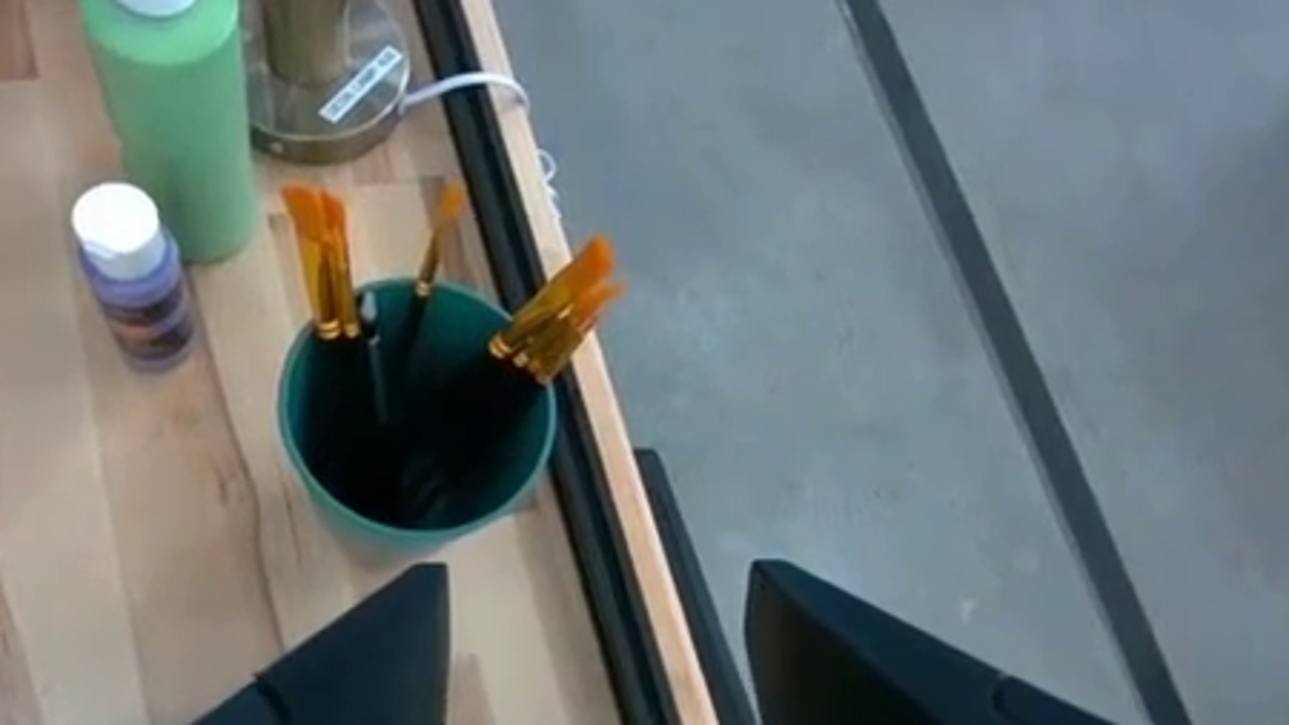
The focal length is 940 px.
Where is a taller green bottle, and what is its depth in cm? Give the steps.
Position in the image: (179, 101)
Edge pixels: (106, 108), (246, 94)
Span in pixels = sqrt((246 - 106)**2 + (108 - 94)**2) = 141 px
Physical span ~ 4.7 cm
Distance = focal length * physical span / span in pixels = 940 * 4.7 / 141 = 31.3 cm
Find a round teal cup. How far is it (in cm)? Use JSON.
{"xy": [413, 416], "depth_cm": 34.3}
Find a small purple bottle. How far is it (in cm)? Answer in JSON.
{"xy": [133, 265], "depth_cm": 32.1}
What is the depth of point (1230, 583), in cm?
154.6
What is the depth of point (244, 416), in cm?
40.3
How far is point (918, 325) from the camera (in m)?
1.559
